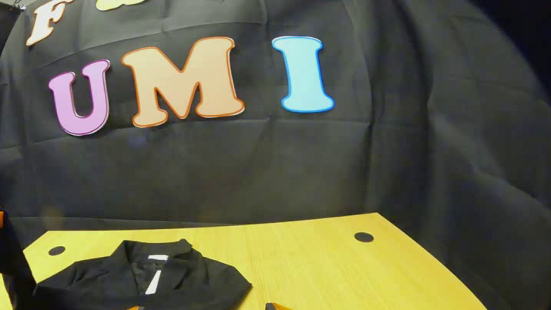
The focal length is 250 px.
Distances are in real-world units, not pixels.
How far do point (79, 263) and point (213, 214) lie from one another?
0.459m

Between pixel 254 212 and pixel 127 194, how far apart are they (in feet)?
1.437

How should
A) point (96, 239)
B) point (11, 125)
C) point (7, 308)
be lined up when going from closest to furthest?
point (7, 308) < point (96, 239) < point (11, 125)

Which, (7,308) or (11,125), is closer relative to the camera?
(7,308)

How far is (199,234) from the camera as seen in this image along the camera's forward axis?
61.6cm

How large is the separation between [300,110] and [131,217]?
0.698 meters

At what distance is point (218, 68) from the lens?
746 mm

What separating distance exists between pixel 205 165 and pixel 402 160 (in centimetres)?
69.1

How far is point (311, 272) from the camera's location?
458mm

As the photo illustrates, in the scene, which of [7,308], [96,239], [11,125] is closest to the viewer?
[7,308]

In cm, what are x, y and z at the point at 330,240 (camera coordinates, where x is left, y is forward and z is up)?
(-15.0, 60.3, -22.9)

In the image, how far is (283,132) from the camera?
789mm

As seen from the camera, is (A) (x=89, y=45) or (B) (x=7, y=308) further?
(A) (x=89, y=45)

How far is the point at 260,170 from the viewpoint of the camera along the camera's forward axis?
2.586 feet

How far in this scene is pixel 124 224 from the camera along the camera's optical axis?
744mm

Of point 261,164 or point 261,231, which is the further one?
point 261,164

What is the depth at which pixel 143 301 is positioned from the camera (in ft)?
0.966

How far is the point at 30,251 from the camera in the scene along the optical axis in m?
0.418

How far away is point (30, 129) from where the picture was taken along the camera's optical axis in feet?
2.148

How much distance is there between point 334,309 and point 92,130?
0.903 m

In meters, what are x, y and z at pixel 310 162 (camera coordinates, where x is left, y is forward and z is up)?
(-0.110, 0.803, -0.021)

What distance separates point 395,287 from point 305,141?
20.84 inches

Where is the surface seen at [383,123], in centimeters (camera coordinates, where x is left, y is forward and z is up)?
(-37.9, 83.0, 14.4)
